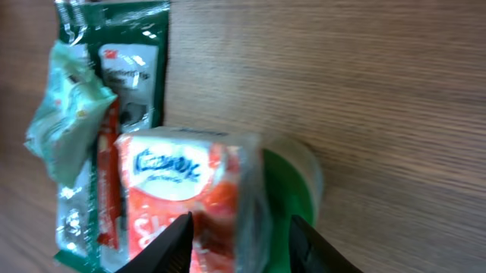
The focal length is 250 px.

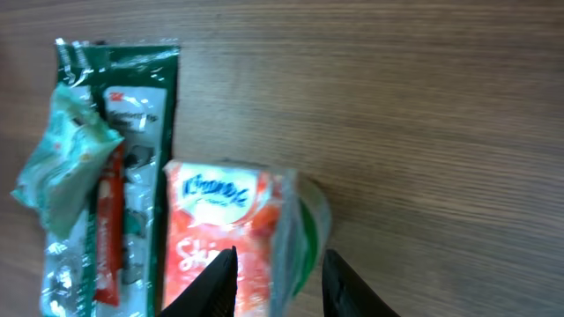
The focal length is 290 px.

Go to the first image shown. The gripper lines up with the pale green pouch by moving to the left.
